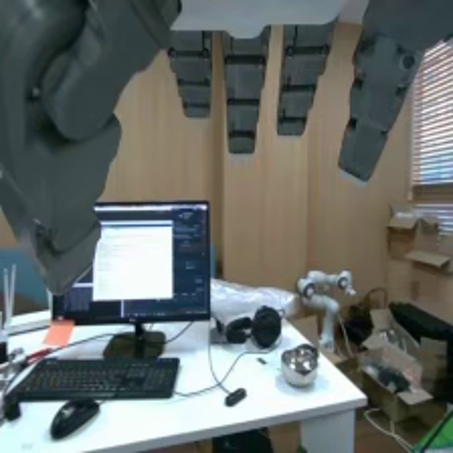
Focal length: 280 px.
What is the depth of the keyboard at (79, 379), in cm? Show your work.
True size ≈ 43.9 cm
Edge pixels: (25, 379), (174, 379)
Size in pixels = 174 - 25 = 149 px
Distance = focal length * true size / size in pixels = 280 * 43.9 / 149 = 82.5 cm
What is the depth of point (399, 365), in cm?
198.4
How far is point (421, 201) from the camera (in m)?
2.87
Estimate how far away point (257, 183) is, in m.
2.63
